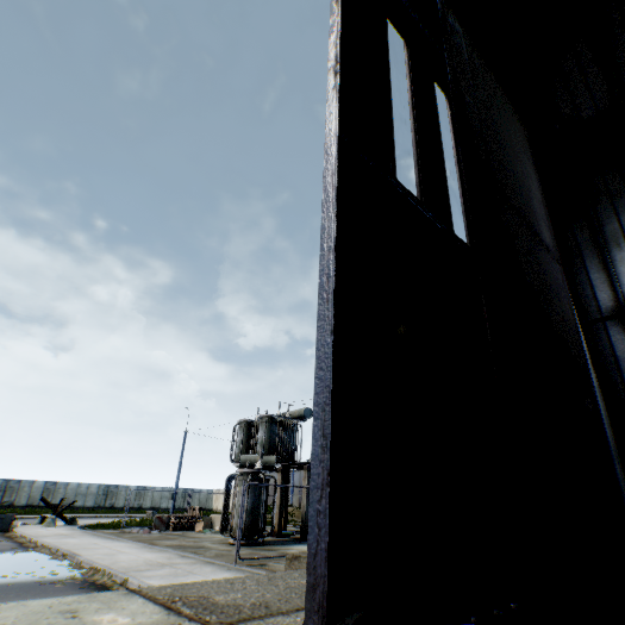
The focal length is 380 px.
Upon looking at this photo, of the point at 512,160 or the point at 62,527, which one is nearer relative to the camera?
the point at 512,160

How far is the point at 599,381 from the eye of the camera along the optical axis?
9701 millimetres

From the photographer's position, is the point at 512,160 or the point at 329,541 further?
the point at 512,160

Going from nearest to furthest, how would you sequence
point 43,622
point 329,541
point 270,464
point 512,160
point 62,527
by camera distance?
1. point 329,541
2. point 43,622
3. point 512,160
4. point 270,464
5. point 62,527

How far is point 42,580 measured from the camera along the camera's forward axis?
883cm

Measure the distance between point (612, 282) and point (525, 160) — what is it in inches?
178

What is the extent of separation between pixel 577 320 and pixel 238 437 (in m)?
20.3

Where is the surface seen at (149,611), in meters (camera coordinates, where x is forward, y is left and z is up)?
(3.98, 1.76, -3.25)

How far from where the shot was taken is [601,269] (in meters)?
10.6

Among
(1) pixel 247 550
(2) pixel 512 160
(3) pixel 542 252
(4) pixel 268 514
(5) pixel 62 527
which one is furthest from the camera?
(4) pixel 268 514

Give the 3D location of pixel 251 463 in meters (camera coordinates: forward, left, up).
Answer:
(18.96, 3.03, -7.76)

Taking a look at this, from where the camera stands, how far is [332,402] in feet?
9.93

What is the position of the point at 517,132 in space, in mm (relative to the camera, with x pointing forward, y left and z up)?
(9264, -4941, 4259)

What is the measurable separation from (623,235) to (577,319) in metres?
2.62

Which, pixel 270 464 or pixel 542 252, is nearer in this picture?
pixel 542 252

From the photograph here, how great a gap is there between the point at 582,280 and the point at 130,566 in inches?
583

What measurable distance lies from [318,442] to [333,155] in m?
3.09

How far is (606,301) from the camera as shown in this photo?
34.0ft

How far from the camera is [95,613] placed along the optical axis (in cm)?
386

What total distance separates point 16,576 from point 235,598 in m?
8.20

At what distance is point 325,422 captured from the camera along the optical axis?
9.80ft

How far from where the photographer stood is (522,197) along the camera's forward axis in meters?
7.54

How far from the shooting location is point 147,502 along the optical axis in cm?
5373
